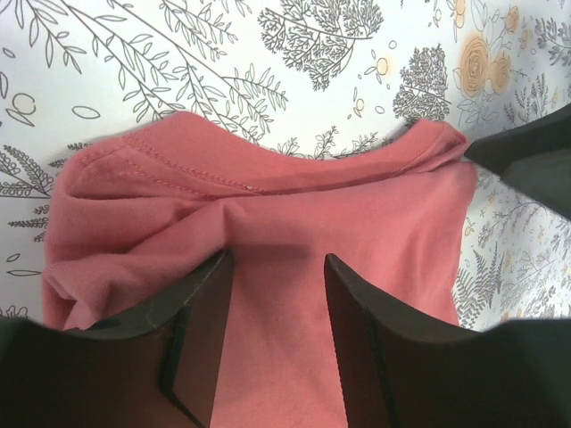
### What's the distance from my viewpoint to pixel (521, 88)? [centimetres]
approx. 28.8 cm

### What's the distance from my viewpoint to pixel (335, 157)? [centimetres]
approx. 18.3 cm

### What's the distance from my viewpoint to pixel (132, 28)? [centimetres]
approx. 11.6 cm

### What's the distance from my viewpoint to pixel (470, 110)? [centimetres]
approx. 25.0 cm

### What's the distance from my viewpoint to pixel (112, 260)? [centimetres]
approx. 11.3 cm

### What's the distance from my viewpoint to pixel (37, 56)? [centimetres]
approx. 10.3 cm

